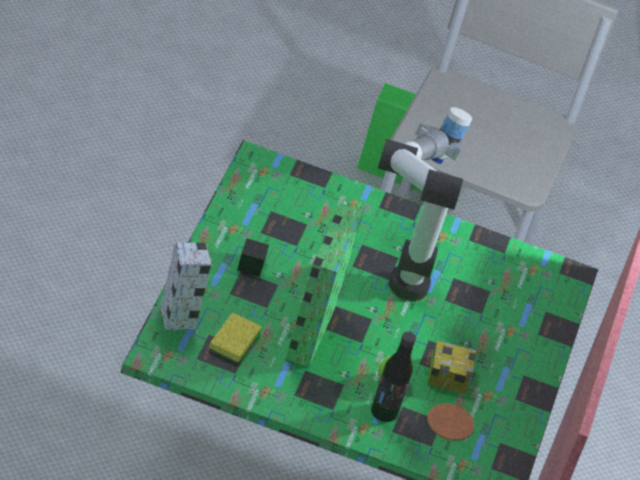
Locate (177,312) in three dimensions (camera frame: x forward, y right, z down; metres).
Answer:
(5.237, -0.303, 0.154)

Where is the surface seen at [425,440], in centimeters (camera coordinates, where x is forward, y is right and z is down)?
(518.8, 22.3, 42.3)

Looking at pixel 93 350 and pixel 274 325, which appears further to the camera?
pixel 93 350

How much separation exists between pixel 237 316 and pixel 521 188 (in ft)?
4.601

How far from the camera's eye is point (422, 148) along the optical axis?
553.0cm

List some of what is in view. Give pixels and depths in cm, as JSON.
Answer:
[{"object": "block", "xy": [253, 257], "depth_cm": 541.1}, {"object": "box", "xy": [185, 285], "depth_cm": 518.3}]

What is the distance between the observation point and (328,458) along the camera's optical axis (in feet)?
20.563

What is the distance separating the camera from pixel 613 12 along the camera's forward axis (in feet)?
21.234

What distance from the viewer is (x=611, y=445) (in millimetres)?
6510

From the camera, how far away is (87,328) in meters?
6.425

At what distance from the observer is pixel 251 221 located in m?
5.572

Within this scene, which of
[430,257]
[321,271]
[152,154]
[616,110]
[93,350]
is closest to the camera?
[321,271]

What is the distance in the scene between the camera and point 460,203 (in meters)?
7.095

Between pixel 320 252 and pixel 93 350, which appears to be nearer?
pixel 320 252

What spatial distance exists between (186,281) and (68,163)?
1.775 meters

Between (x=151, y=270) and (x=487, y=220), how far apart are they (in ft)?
3.414

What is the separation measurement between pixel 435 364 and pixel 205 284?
52.7 centimetres

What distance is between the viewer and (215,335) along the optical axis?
17.230 ft
